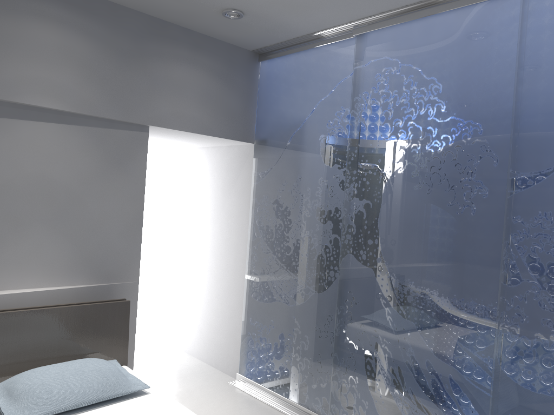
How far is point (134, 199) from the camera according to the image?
131 inches

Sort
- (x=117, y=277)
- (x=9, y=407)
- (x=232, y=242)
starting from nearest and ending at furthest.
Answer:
(x=9, y=407) < (x=117, y=277) < (x=232, y=242)

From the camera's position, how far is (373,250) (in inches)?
119

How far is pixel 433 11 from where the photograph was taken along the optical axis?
2779mm

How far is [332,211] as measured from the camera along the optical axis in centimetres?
332

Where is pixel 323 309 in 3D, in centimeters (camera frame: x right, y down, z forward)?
(33, 71, 334)

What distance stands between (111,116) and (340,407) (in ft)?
7.99

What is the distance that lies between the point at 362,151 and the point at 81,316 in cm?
203

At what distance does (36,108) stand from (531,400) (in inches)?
122

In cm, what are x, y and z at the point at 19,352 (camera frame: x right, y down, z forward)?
(-144, 81, 268)

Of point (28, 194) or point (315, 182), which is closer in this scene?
point (28, 194)

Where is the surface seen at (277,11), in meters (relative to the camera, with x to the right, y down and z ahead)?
(0.01, -1.26, 3.07)

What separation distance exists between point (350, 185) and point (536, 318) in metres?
1.35

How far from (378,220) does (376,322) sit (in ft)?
2.09

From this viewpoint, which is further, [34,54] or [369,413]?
[369,413]

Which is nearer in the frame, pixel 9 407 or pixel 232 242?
pixel 9 407

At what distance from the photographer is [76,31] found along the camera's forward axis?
9.71 feet

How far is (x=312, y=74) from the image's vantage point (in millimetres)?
3515

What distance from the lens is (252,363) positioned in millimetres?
3883

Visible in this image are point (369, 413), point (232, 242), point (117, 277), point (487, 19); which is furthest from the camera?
point (232, 242)

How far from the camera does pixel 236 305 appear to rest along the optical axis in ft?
13.5

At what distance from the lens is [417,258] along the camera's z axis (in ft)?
9.14

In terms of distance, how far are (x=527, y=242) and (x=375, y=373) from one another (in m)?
1.23
